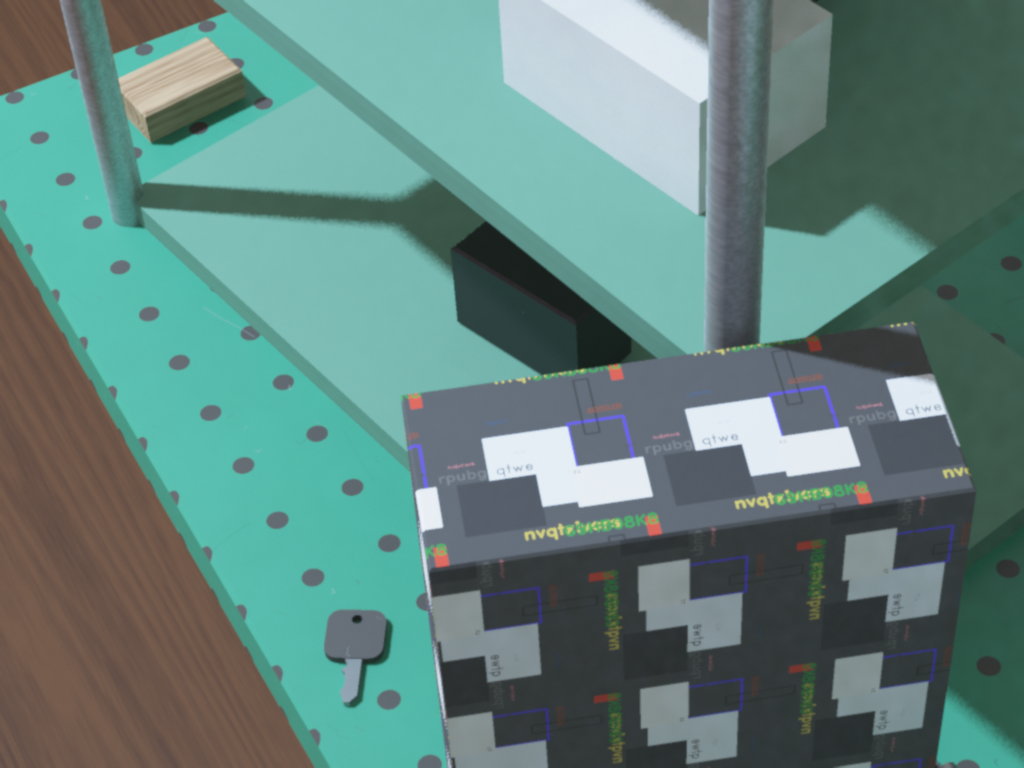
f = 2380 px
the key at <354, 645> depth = 865 millimeters
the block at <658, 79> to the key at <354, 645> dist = 261 millimeters
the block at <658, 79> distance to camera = 712 millimeters
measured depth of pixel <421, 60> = 792 millimeters
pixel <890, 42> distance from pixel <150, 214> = 360 millimeters
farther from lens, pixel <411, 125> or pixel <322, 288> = pixel <322, 288>
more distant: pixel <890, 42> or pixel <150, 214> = pixel <150, 214>
